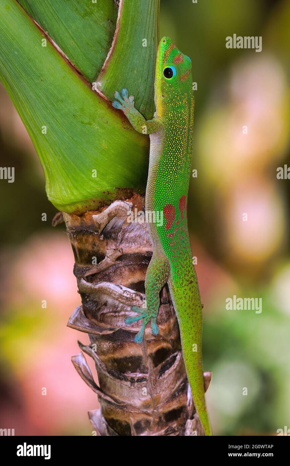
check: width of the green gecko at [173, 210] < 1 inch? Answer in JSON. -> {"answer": true}
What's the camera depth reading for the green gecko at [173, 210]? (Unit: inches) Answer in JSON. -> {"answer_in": 5.8}
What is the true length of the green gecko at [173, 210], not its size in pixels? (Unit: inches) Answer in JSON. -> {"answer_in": 4.5}
